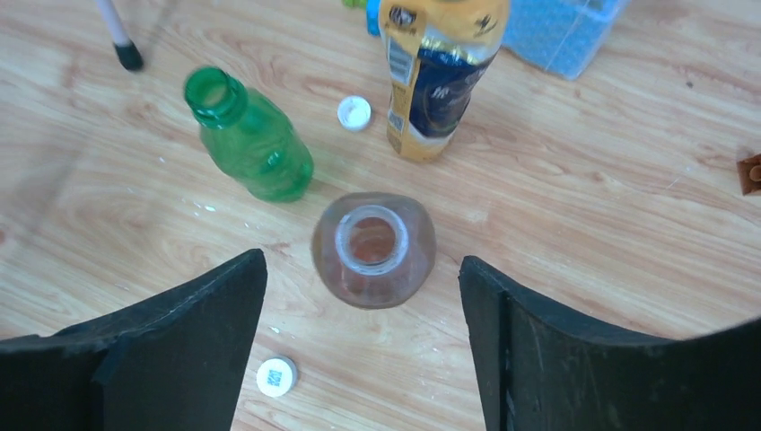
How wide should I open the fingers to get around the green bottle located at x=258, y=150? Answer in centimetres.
5.4 centimeters
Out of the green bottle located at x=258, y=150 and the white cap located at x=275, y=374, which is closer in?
the green bottle
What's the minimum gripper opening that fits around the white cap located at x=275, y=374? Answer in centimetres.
3.5 centimeters
